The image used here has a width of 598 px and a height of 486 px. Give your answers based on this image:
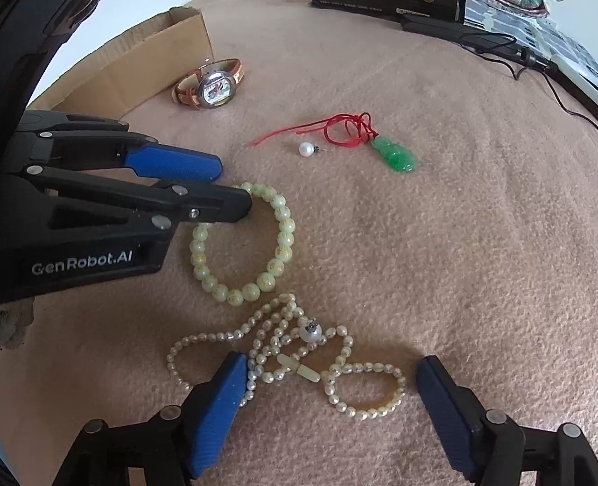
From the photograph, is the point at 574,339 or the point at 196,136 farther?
the point at 196,136

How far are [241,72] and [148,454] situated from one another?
0.253 metres

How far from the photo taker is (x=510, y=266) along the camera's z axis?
0.372ft

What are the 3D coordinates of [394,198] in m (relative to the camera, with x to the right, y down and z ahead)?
(0.047, -0.023, 0.138)

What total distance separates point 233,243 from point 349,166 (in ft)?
0.242

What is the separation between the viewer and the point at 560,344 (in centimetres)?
9.0

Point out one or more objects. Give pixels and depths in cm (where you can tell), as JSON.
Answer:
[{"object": "open cardboard box", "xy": [140, 64]}, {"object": "wristwatch", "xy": [214, 84], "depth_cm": 19.2}, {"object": "pale green bead bracelet", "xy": [280, 236]}, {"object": "pearl earring", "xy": [305, 149], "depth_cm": 15.6}, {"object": "tangled pearl necklace", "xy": [299, 348]}]

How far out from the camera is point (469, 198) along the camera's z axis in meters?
0.135

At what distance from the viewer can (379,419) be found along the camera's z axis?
0.092 meters

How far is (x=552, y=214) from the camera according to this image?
0.412 feet

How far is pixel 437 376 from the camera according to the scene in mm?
82

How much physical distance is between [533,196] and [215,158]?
0.632ft

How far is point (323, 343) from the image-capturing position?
0.353 feet

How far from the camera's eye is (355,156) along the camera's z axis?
0.512ft

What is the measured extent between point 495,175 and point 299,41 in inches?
9.54

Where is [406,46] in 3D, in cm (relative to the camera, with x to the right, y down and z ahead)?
(10.6, -21.7, 24.1)

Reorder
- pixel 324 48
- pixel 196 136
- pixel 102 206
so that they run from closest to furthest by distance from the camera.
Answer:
pixel 102 206
pixel 196 136
pixel 324 48

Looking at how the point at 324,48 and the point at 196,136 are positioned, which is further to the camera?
the point at 324,48
